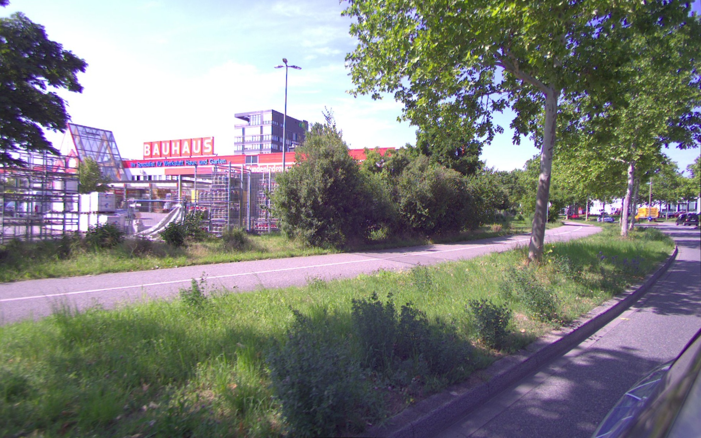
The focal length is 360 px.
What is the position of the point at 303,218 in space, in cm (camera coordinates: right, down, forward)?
(-147, 12, 1256)

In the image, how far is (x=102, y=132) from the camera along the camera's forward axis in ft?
223

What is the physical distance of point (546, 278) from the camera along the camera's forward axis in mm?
7434

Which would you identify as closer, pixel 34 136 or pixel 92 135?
pixel 34 136

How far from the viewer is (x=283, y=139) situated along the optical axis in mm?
27658

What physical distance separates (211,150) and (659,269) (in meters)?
58.2

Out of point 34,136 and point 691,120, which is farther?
point 691,120

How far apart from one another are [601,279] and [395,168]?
12160mm

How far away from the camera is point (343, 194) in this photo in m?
13.0

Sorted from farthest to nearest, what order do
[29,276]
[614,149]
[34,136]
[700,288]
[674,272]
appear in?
[614,149] → [34,136] → [674,272] → [700,288] → [29,276]

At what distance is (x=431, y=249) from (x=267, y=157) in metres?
43.3

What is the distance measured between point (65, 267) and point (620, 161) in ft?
91.5

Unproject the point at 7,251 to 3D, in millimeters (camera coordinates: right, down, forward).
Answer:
(-7590, 785, 8122)

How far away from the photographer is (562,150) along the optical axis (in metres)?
20.1

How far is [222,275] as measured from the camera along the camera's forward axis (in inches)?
311

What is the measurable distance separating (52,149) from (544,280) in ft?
53.7

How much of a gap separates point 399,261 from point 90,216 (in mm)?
19810

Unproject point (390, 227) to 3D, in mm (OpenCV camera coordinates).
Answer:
(2118, 576, 17284)

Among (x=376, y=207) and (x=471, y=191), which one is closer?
(x=376, y=207)

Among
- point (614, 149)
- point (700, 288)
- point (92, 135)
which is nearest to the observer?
point (700, 288)

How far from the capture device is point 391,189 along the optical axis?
1673cm

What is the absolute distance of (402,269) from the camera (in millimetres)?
8907

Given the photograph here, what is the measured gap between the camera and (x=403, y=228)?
16743mm
